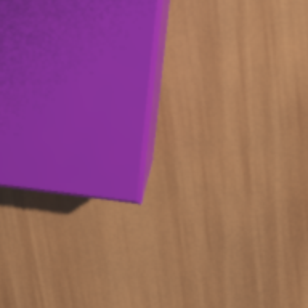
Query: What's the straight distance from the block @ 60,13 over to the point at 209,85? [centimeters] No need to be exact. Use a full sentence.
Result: The estimated distance from the point at 209,85 to the block @ 60,13 is 4 cm.
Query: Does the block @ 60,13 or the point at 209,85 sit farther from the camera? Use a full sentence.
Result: Of the block @ 60,13 and the point at 209,85, the more remote from the camera is the point at 209,85.
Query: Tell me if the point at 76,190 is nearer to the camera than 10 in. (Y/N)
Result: Y.
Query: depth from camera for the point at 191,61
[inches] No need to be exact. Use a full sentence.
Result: The range from the camera to the point at 191,61 is 8 in.
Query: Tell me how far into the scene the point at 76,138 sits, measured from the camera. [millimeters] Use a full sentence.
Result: The camera sees the point at 76,138 at a depth of 193 mm.
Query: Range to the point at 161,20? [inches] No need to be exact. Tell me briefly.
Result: The depth of the point at 161,20 is 7 in.
